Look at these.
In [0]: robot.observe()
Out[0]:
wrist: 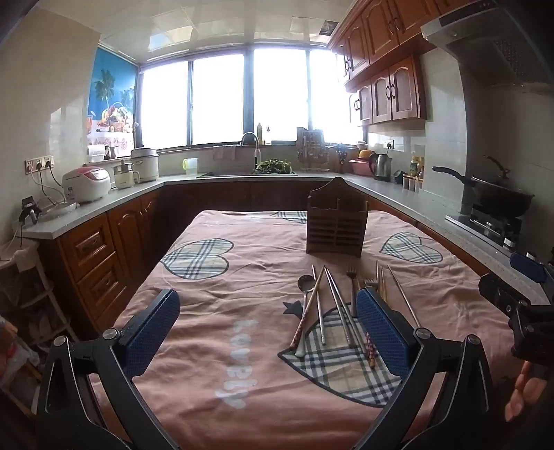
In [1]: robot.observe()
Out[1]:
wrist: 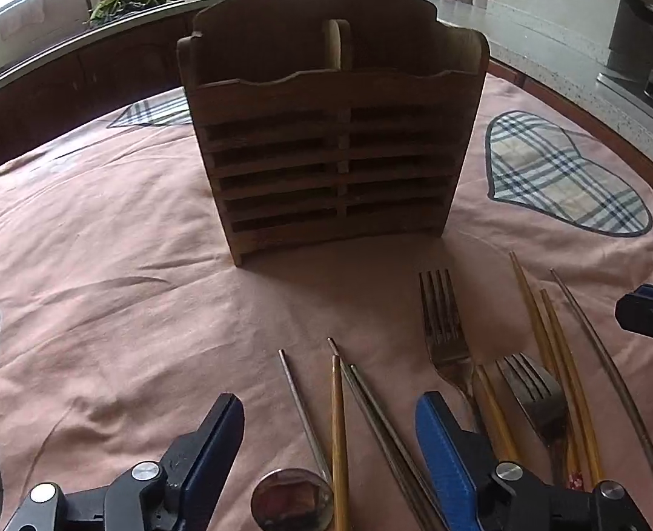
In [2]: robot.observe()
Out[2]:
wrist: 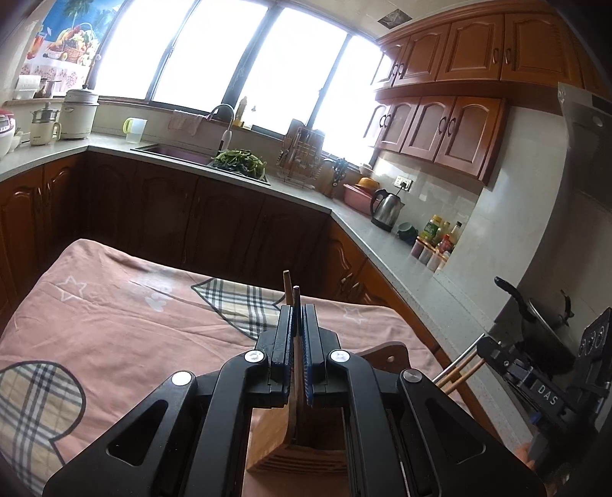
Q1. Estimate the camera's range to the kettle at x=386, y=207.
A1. 4.4 ft

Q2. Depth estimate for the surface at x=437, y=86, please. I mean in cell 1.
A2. 0.5 ft

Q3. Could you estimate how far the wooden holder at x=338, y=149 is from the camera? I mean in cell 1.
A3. 0.6 ft

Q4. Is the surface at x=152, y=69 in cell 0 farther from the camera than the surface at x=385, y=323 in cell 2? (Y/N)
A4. Y

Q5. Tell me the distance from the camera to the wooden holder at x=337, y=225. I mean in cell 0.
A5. 1.6 ft

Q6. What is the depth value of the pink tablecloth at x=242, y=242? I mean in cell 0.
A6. 1.9 ft

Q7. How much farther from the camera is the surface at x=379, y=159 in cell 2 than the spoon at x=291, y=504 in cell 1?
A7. 5.7 ft

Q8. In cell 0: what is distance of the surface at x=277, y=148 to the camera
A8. 6.5 ft

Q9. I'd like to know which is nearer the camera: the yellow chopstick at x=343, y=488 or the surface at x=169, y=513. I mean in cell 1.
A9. the surface at x=169, y=513

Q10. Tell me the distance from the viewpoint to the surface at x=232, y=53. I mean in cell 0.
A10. 5.8 ft

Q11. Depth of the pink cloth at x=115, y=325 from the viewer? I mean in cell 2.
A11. 0.8 ft

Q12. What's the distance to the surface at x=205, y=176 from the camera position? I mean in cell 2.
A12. 3.4 ft

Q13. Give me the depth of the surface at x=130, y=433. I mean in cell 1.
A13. 0.5 ft

